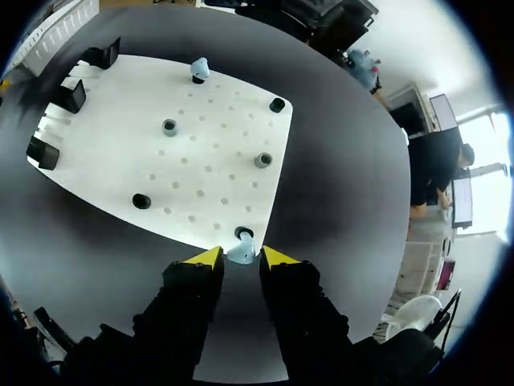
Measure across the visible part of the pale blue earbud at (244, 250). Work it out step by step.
Actual span: about 1.4 cm
Edge pixels: (237, 245), (255, 257)
Span in pixels = sqrt((255 - 237)^2 + (257 - 245)^2) = 22 px
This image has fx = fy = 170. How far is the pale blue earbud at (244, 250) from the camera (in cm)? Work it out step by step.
Distance from the camera = focal length * actual span / span in pixels = 170 * 1.4 / 22 = 10.8 cm
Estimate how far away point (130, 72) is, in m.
0.114
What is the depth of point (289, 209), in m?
0.152
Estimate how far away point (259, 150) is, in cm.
14.4
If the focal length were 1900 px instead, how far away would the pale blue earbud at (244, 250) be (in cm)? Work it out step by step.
Distance from the camera = focal length * actual span / span in pixels = 1900 * 1.4 / 22 = 120.9 cm
